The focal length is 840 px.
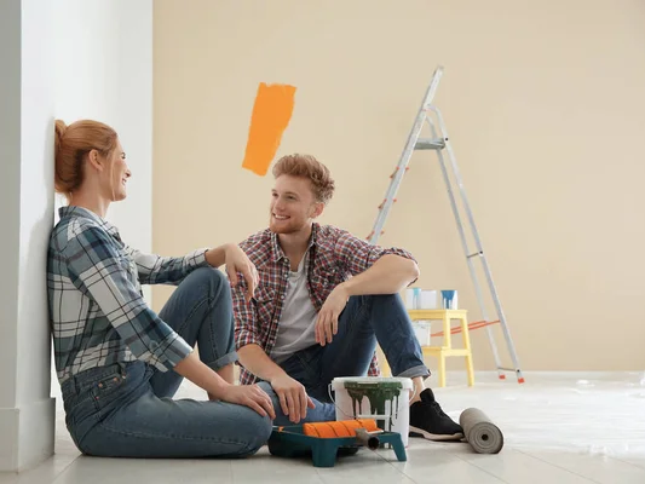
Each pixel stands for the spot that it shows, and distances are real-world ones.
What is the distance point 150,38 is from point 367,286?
11.3 ft

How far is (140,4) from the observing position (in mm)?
4972

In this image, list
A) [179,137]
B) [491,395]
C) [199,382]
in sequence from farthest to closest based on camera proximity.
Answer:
1. [179,137]
2. [491,395]
3. [199,382]

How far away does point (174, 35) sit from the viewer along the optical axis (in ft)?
16.8

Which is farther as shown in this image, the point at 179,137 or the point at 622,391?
the point at 179,137

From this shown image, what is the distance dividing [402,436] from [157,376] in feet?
1.92

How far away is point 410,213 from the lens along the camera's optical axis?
202 inches

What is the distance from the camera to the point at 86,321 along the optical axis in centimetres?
180

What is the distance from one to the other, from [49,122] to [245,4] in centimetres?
352

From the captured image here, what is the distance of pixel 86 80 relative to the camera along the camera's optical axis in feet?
11.7

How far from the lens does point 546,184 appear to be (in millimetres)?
5217

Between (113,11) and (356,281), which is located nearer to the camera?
(356,281)

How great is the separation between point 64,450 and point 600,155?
4.19 metres

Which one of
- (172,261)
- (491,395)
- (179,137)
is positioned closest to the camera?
(172,261)

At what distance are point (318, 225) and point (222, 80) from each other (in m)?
2.97

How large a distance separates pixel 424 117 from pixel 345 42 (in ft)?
2.65

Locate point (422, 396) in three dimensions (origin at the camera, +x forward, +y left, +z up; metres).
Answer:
(2.17, -0.26, -0.40)

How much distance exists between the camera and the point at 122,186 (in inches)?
76.7

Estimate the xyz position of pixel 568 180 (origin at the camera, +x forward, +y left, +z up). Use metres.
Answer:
(5.23, -1.53, 0.38)

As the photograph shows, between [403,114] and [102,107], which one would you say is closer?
[102,107]

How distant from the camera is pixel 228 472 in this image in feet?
5.43

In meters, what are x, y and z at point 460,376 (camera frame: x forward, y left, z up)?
(4.94, -0.81, -0.80)

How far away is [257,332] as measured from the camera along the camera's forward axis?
7.33 ft
